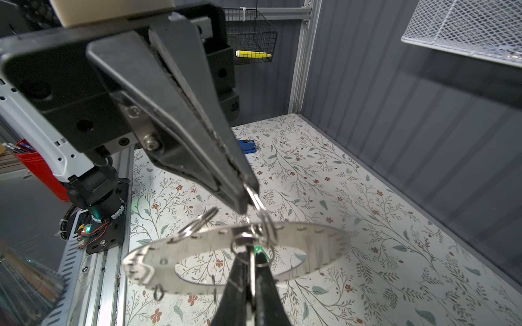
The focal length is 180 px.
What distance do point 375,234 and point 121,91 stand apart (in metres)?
0.548

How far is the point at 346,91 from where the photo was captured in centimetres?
65.6

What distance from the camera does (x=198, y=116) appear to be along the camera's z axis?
6.9 centimetres

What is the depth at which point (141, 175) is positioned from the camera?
1.897ft

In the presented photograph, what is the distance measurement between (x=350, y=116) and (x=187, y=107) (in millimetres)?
721

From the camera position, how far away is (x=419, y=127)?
481mm

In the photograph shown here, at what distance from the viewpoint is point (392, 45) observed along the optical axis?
1.618ft

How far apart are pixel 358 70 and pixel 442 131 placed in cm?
28.5

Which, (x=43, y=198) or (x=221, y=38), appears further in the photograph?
(x=43, y=198)

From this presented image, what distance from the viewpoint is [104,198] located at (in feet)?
1.391

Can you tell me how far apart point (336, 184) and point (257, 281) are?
549mm

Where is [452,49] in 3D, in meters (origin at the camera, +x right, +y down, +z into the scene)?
(0.336, -0.172, 0.306)

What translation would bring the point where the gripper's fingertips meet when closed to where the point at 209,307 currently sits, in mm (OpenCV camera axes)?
(-76, 206, 243)

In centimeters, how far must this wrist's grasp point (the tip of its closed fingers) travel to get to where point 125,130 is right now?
9.8

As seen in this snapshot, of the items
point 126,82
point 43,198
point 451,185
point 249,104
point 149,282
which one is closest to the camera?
point 126,82

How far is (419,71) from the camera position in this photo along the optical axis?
45.4 cm

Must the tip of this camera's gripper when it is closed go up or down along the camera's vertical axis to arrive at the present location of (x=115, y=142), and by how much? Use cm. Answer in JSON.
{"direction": "up", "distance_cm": 6.0}

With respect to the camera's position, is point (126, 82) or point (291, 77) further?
point (291, 77)

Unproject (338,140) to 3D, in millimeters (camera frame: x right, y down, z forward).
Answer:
(356, -71, 749)

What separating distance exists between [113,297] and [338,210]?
1.731ft

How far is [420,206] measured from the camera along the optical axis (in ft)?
1.727

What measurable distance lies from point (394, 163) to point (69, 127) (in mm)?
712

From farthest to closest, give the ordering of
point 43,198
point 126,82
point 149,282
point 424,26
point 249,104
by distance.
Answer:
point 249,104 → point 43,198 → point 424,26 → point 149,282 → point 126,82

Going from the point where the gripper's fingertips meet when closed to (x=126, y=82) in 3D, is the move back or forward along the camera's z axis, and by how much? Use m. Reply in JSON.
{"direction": "back", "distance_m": 0.028}

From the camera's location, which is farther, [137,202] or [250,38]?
[250,38]

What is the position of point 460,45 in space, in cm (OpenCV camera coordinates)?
(34.1, -17.2, 29.8)

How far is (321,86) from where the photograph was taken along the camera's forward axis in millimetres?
759
